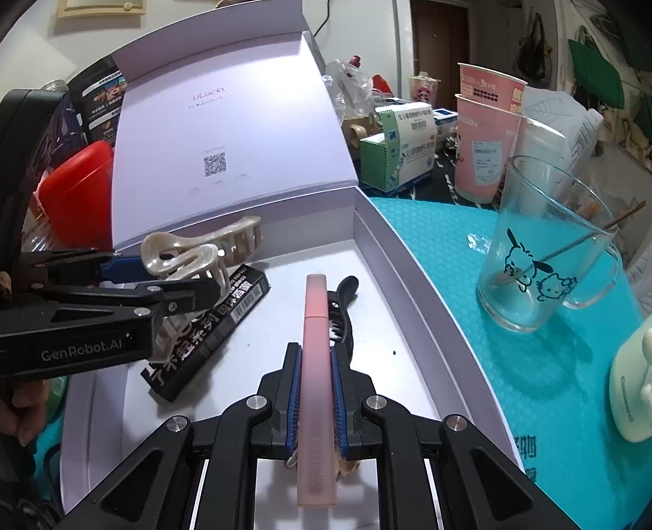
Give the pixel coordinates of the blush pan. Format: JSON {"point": null}
Find an open lilac gift box and give the pixel. Format: JSON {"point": [390, 262]}
